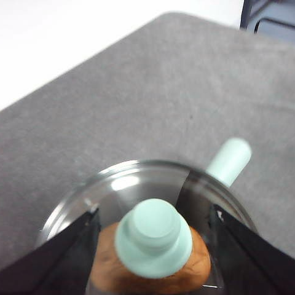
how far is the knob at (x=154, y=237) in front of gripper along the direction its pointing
0.029 metres.
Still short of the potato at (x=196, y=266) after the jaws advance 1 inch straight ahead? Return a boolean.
True
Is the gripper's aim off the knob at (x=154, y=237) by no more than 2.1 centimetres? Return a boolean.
False
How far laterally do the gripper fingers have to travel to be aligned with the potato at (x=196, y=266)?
0.027 metres to the right.
